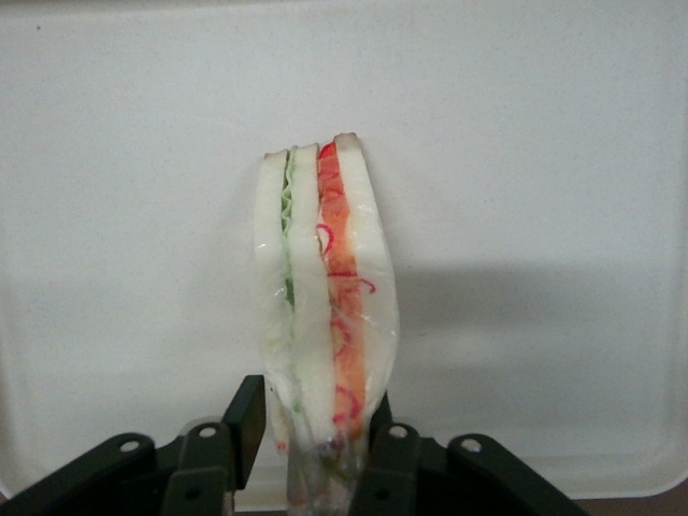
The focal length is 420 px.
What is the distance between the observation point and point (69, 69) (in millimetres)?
199

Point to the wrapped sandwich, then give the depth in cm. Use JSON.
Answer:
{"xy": [323, 280], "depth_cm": 14.1}

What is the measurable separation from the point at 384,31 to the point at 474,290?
13.4cm

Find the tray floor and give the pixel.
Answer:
[538,161]

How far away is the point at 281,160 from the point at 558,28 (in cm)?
14.5

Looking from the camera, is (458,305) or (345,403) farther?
(458,305)

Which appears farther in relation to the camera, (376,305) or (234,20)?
(234,20)

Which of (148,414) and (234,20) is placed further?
(148,414)

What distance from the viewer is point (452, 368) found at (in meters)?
0.221

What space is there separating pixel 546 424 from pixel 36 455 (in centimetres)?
28.1

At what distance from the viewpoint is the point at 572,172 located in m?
0.205

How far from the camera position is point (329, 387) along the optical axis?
0.428 ft

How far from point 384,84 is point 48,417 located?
0.250 metres

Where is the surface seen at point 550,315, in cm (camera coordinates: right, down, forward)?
(10.6, 2.7, 21.6)

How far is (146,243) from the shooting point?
212mm

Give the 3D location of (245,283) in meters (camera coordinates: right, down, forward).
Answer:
(-0.052, 0.010, 0.215)

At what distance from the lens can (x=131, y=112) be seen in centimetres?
20.2

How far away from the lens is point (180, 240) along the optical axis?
0.212m

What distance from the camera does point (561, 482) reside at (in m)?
0.229
